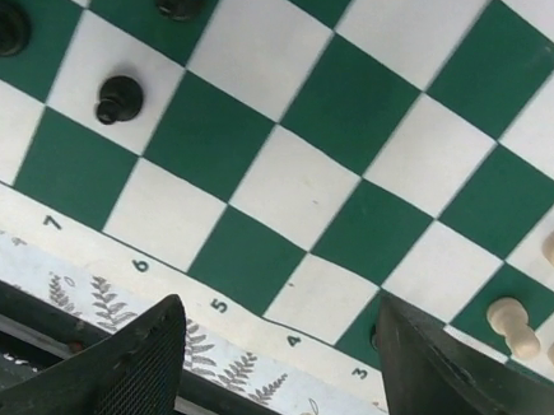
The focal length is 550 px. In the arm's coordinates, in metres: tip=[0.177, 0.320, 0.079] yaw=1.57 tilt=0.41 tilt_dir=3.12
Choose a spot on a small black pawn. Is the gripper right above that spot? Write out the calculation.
Small black pawn: at (120, 89)
Going straight down, the gripper lands at: (282, 206)
Gap right in the image ~ -0.055 m
Gap up in the image ~ 0.046 m
Image right, in the arm's axes = (cos(yaw), sin(yaw)) = (cos(1.57), sin(1.57)) = (0.001, 1.000)
Image up, in the arm's axes = (-sin(yaw), cos(yaw)) = (-1.000, 0.001)
Move = gap right * image right + gap up * image up = -0.055 * (0.001, 1.000) + 0.046 * (-1.000, 0.001) = (-0.046, -0.055) m
Target = tip + move = (0.177, 0.320) + (-0.046, -0.055) = (0.131, 0.265) m
Distance to move = sqrt((-0.046)**2 + (-0.055)**2) = 0.072 m
Lined up (within 0.02 m)? 0.072 >= 0.02, so no
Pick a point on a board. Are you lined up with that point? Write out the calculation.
Board: at (413, 88)
Going straight down, the gripper lands at: (282, 206)
Gap right in the image ~ 0.046 m
Gap up in the image ~ 0.045 m
Image right, in the arm's axes = (cos(yaw), sin(yaw)) = (cos(1.57), sin(1.57)) = (0.001, 1.000)
Image up, in the arm's axes = (-sin(yaw), cos(yaw)) = (-1.000, 0.001)
Move = gap right * image right + gap up * image up = 0.046 * (0.001, 1.000) + 0.045 * (-1.000, 0.001) = (-0.045, 0.046) m
Target = tip + move = (0.177, 0.320) + (-0.045, 0.046) = (0.132, 0.366) m
Distance to move = sqrt((-0.045)**2 + 0.046**2) = 0.064 m
Lined up (within 0.02 m)? 0.064 >= 0.02, so no
